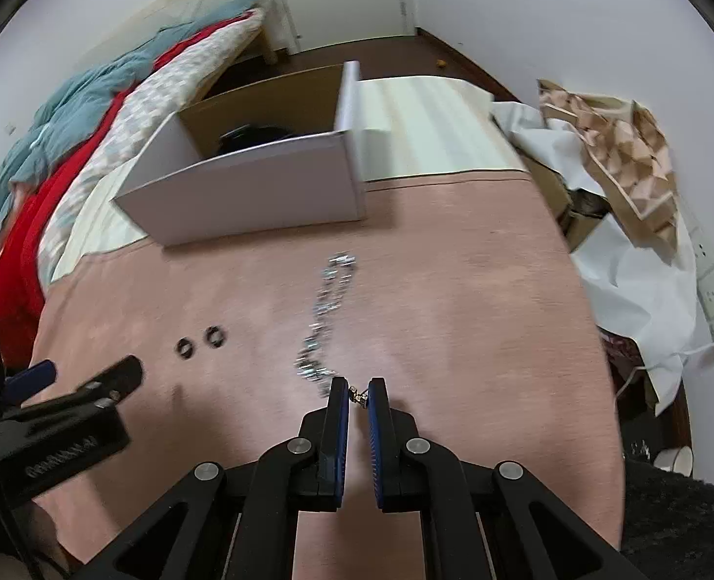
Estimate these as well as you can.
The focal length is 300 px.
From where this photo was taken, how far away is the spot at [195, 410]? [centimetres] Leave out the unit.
15.3
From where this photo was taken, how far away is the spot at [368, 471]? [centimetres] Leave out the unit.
12.7
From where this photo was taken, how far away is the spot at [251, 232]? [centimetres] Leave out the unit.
21.0
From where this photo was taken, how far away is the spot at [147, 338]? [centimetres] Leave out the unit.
18.3
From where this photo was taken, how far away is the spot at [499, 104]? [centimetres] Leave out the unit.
68.9
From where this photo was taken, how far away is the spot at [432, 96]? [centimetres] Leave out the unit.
27.5
